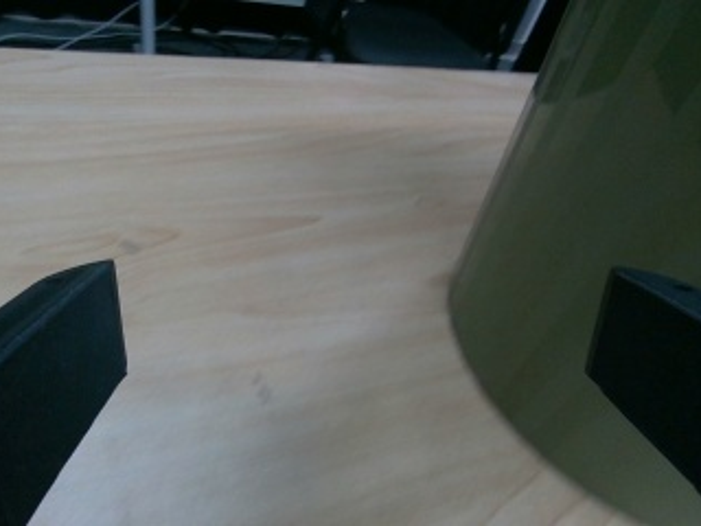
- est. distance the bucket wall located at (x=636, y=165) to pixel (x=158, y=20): 209.1 centimetres.
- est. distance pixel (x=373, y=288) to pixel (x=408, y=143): 15.1 centimetres.
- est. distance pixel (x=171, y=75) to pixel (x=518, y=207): 26.2 centimetres.
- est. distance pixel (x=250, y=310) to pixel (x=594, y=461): 13.3 centimetres.
